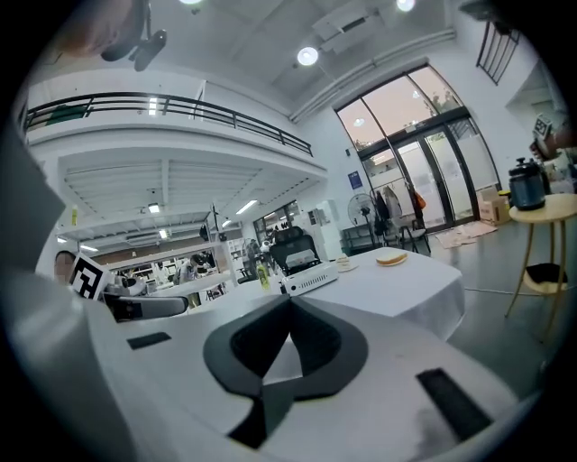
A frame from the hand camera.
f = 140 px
Check whether the distance from the camera to the stove @ 309,281 is below 1 m.
[A] Yes
[B] No

A

Check whether the distance from the camera to pixel 289,251 is below 3 m.
[A] Yes
[B] No

A

Check whether the distance from the camera to pixel 273,194 is below 11 m.
[A] Yes
[B] No

A

